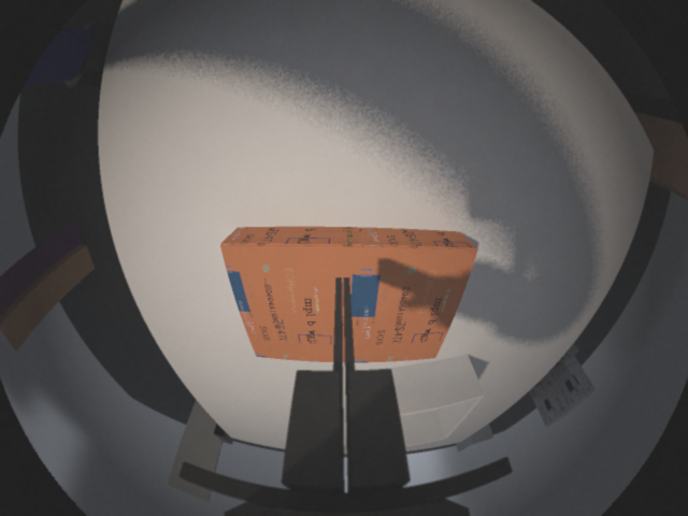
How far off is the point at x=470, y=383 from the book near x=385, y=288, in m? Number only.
0.20
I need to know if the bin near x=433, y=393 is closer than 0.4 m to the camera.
Yes.
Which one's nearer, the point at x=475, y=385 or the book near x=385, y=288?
book near x=385, y=288
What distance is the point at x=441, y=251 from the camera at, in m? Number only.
0.15
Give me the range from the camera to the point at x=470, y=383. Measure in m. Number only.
0.23
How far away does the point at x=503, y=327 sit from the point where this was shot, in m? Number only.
0.25
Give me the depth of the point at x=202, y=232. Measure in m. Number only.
0.18
